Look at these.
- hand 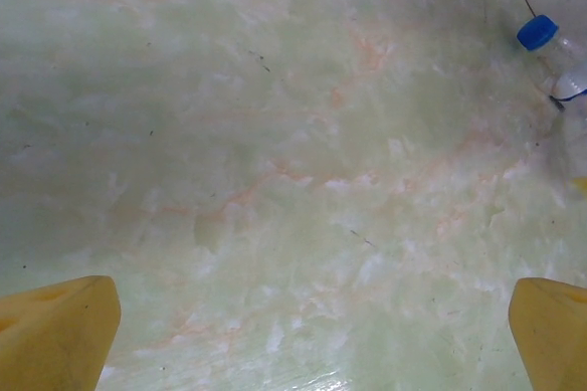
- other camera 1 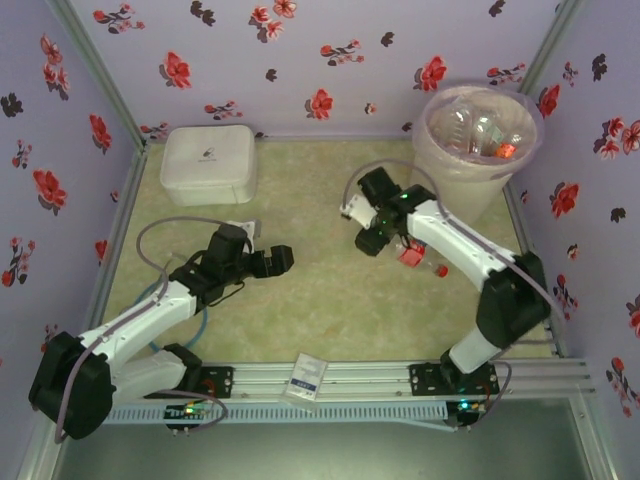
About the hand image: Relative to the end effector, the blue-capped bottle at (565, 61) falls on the right.
